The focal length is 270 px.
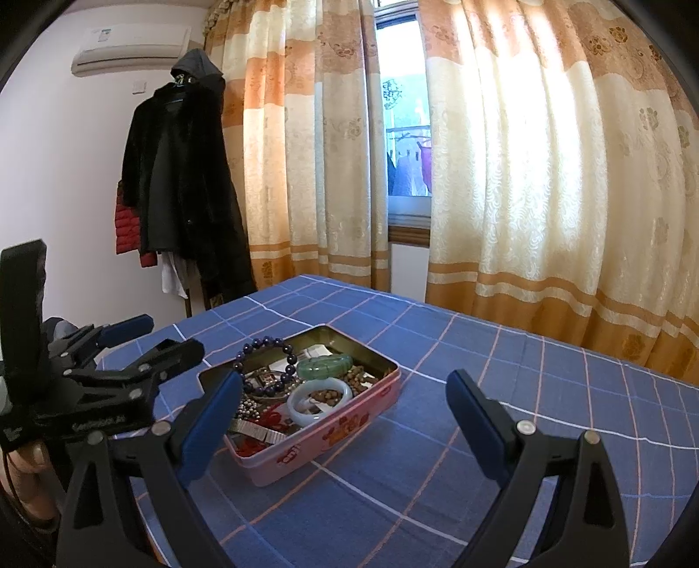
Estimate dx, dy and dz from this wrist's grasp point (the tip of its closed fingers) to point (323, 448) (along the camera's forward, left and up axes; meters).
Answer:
(0.103, 0.018, -0.111)

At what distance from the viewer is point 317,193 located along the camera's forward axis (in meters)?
0.961

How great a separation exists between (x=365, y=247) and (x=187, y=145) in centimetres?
81.5

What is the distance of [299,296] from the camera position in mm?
601

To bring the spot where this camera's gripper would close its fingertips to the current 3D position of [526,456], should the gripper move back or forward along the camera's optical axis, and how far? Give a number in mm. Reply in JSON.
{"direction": "back", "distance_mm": 76}

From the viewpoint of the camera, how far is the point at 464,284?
2.638ft

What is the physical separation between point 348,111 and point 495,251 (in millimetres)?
638

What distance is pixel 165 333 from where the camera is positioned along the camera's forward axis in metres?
0.449

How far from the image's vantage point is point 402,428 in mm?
259

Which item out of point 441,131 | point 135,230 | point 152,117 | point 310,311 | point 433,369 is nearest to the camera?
point 433,369

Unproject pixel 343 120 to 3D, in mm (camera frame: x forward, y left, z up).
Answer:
(750, -8, 593)

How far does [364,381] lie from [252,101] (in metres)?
1.299

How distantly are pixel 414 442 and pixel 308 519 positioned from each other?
13.2 cm

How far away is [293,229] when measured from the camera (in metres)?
1.093

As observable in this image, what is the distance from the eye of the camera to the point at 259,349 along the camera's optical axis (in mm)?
333

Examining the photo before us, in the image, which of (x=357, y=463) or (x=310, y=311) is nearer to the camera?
(x=357, y=463)

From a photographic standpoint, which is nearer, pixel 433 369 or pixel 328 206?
pixel 433 369

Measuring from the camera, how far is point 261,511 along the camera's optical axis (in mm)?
169

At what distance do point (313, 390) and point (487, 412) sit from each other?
0.255 meters

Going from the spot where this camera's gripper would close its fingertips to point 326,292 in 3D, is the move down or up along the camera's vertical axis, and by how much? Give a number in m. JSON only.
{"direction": "up", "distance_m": 0.049}

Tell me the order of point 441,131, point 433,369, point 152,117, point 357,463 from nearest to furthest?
point 357,463 < point 433,369 < point 441,131 < point 152,117

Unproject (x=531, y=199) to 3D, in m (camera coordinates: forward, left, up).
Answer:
(0.547, -0.512, 0.264)

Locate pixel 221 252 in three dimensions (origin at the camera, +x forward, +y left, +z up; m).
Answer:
(1.055, 0.512, 0.198)

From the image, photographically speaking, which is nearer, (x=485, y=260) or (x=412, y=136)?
(x=485, y=260)

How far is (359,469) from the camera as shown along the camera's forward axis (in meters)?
0.215

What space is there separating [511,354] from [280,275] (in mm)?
1060

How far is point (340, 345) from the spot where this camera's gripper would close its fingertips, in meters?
0.250
